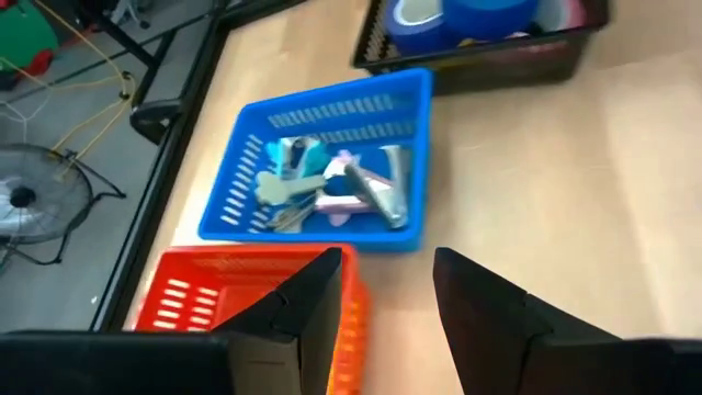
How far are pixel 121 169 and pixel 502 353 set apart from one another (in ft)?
8.30

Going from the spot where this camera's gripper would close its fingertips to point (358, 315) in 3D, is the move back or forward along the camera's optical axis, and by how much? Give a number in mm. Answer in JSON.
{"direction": "forward", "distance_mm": 91}

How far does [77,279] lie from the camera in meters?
1.83

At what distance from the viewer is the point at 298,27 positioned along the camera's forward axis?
0.41m

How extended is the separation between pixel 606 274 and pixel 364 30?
0.747ft

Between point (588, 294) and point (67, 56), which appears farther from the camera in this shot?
point (67, 56)

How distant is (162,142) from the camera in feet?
1.28

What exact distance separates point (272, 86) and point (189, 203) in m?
0.15

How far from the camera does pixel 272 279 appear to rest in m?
0.25

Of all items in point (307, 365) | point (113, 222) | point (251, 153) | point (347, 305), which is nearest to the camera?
point (307, 365)

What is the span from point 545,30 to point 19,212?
8.040 feet

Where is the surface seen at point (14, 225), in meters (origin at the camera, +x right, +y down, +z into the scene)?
(-1.758, 0.127, 1.820)

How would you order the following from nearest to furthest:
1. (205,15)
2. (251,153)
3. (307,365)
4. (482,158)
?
(307,365), (482,158), (251,153), (205,15)

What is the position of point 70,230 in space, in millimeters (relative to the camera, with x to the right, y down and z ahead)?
(-1581, 167, 1958)

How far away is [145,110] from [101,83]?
319.2 cm

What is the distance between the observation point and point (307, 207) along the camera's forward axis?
0.27 metres

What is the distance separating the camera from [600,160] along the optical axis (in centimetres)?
20.7

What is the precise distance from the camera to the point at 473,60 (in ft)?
0.77

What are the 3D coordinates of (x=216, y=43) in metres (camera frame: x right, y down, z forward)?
(-0.179, -0.205, 0.460)

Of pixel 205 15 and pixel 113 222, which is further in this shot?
pixel 205 15

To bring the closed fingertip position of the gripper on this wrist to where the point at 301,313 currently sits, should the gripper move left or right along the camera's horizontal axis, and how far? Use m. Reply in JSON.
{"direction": "left", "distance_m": 0.020}

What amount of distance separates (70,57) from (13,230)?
2.47m

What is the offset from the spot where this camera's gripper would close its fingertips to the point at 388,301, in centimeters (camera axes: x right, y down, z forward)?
(1.2, 4.4, 11.3)

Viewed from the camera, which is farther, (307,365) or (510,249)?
(510,249)

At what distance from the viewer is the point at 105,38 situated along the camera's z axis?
318.0cm

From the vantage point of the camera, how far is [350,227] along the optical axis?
0.841ft

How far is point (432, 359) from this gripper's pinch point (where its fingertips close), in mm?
117
